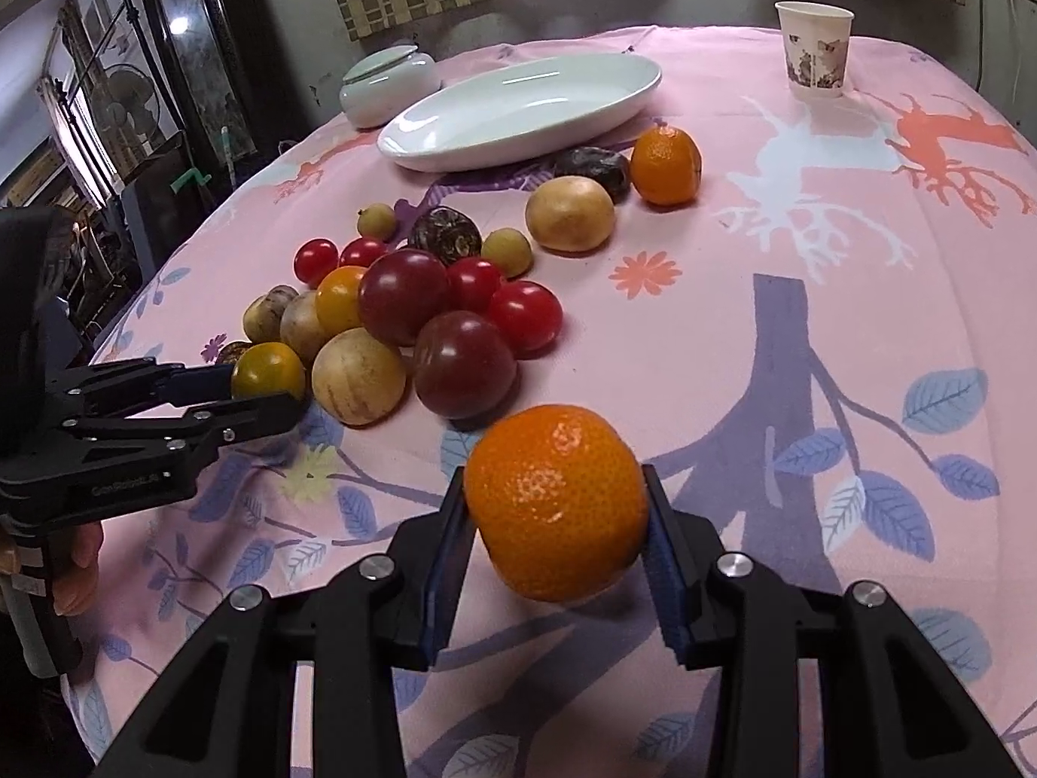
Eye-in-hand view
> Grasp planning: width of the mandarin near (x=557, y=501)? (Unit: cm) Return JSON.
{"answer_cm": 3.7}
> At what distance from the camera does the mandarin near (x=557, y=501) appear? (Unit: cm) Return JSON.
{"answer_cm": 8.5}
